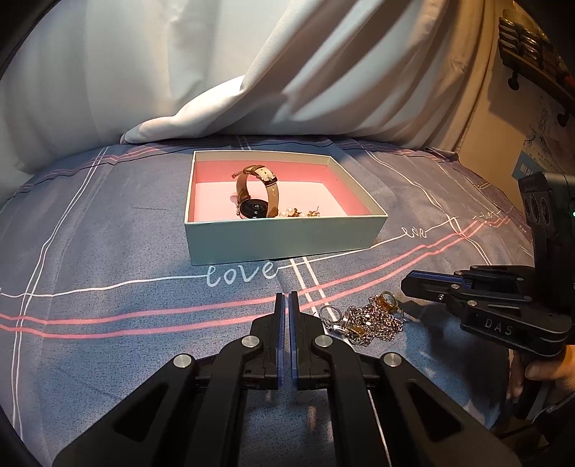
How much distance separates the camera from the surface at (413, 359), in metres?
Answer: About 0.143 metres.
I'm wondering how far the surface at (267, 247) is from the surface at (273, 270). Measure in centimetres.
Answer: Straight line: 2.1 centimetres.
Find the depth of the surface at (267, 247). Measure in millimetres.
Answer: It's roughly 193 millimetres from the lens.
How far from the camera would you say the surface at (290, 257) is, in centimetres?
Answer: 21.5 centimetres.
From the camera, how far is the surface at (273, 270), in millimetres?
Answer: Approximately 198 millimetres.
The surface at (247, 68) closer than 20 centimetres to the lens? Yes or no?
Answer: no
